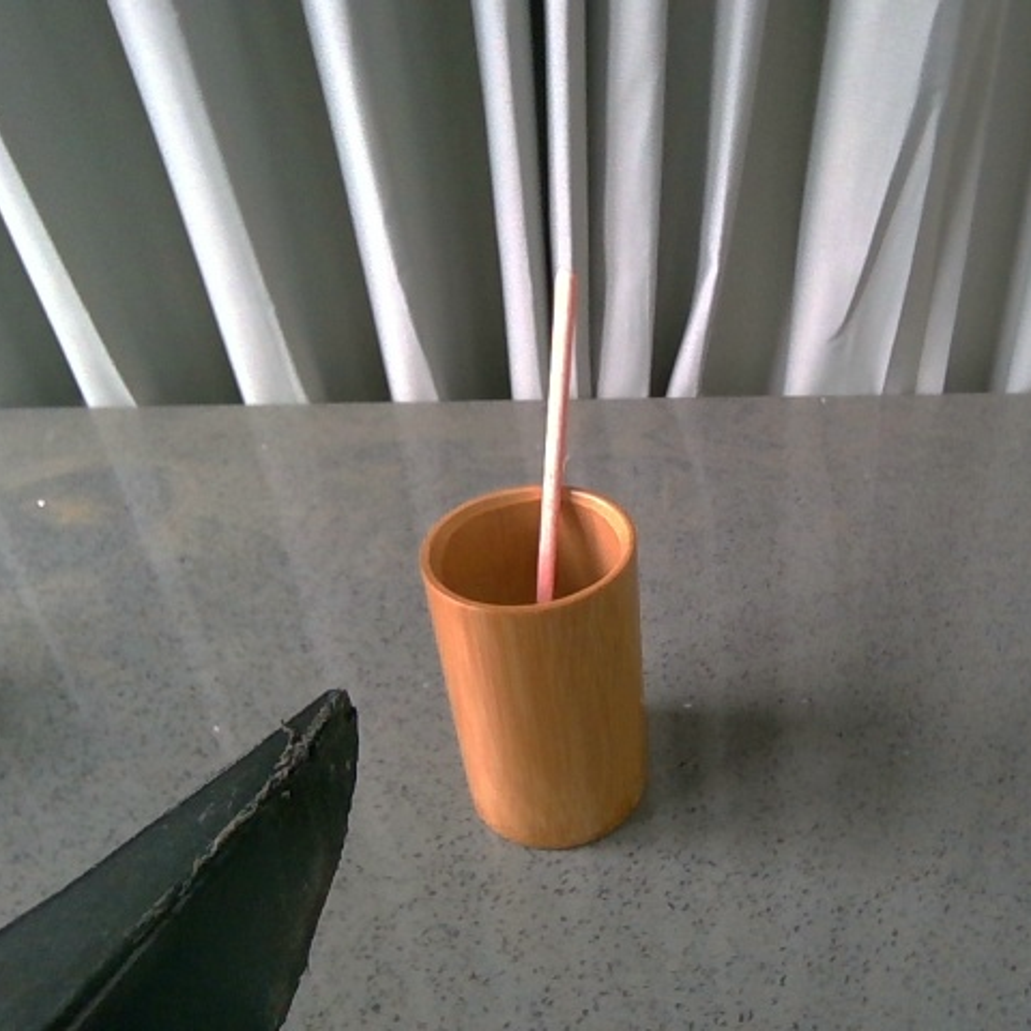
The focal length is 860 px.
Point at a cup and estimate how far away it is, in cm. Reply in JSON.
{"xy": [542, 675], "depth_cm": 30.2}
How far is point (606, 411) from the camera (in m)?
0.696
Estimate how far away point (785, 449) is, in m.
0.639
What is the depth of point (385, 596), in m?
0.504
